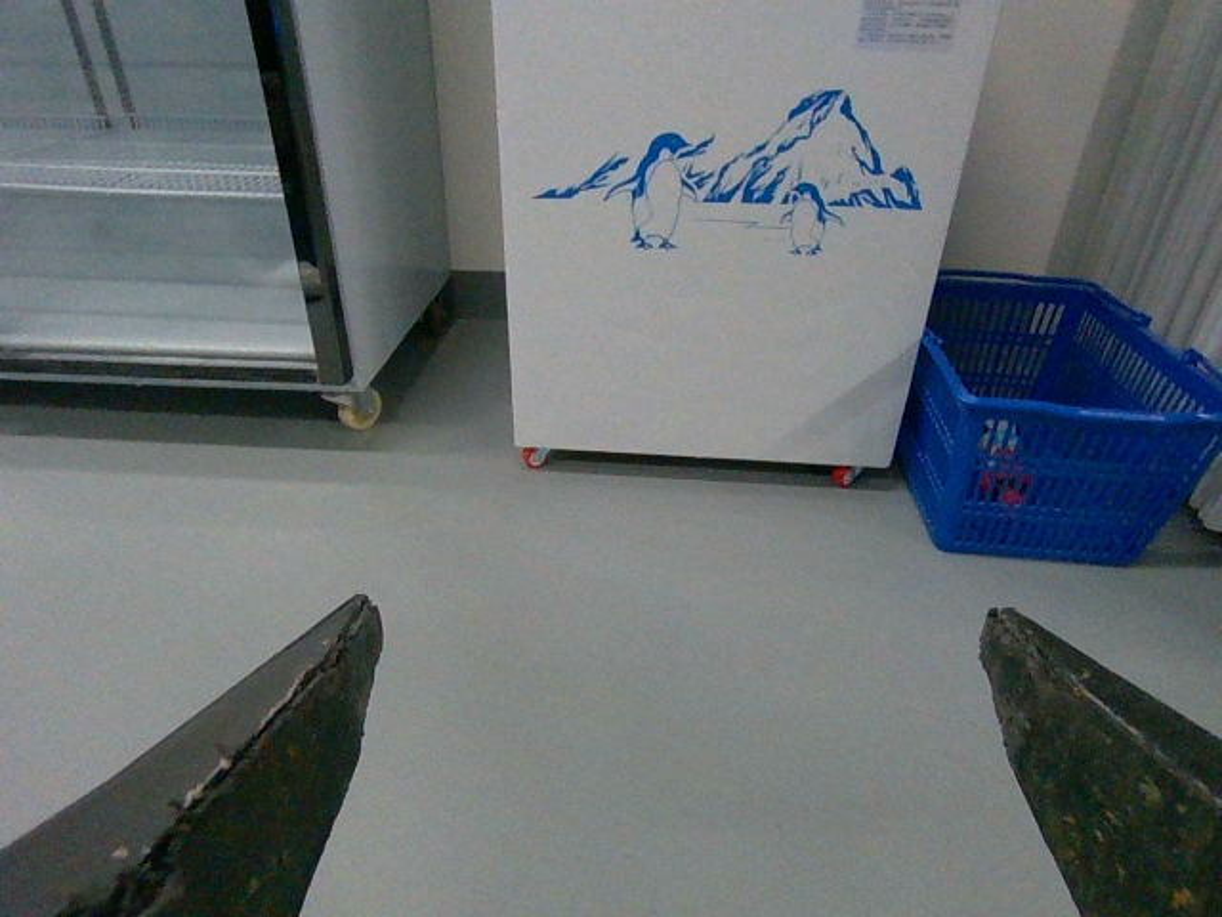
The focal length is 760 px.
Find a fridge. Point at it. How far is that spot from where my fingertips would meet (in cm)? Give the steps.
Where the fingertips would meet: at (676, 629), depth ≈ 10.2 cm
Fridge: at (732, 172), depth ≈ 83.0 cm
Forward = object depth - fingertip depth = 83.0 - 10.2 = 72.8 cm
Right of the fingertips ≈ 12.5 cm
Down from the fingertips ≈ -34.5 cm
Total distance = √(forward² + right² + down²) = √(72.8² + 12.5² + (-34.5)²) = 81.5 cm
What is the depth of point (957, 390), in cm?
83.6
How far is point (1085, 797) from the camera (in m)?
0.081
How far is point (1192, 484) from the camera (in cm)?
84.1
